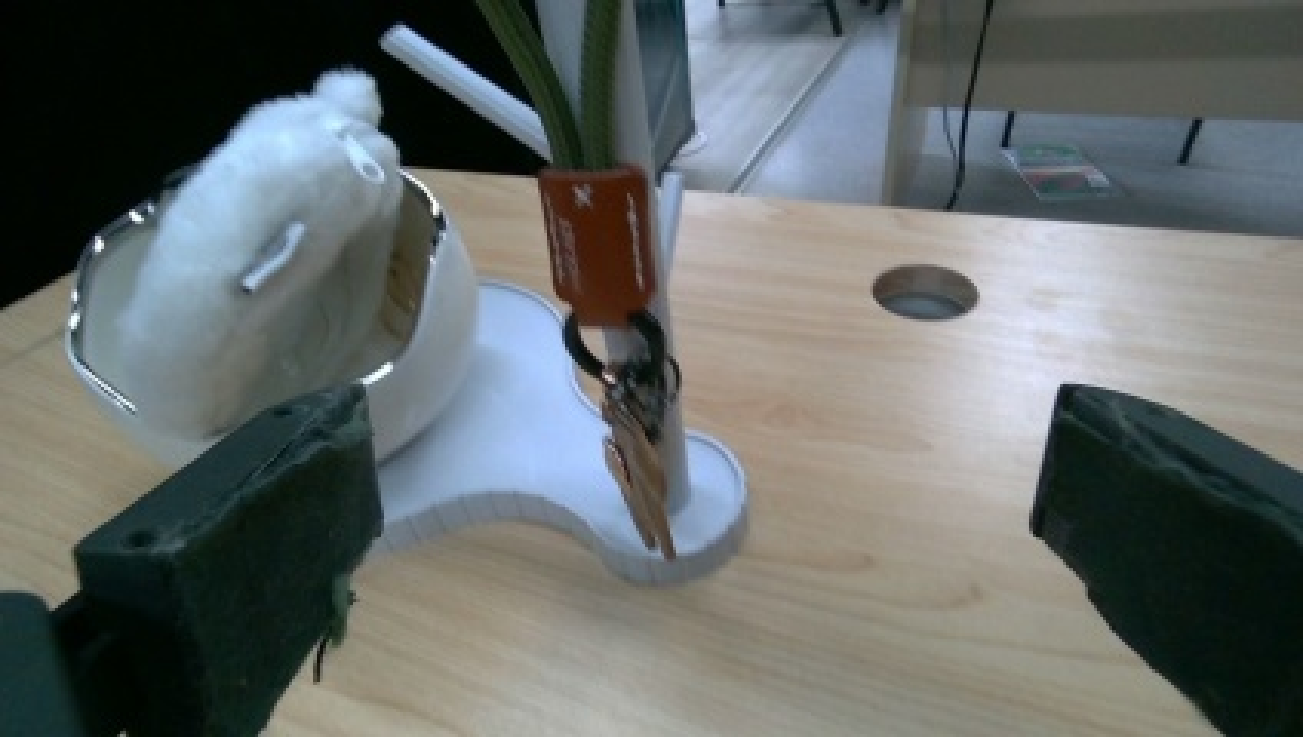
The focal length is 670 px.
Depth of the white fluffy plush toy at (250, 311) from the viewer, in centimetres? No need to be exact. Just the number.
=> 18
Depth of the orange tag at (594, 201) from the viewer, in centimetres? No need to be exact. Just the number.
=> 13
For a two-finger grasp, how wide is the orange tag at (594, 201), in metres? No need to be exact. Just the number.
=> 0.02
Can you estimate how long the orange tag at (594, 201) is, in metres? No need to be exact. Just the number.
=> 0.03
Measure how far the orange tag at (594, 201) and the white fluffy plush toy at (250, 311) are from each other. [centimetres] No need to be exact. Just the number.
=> 11
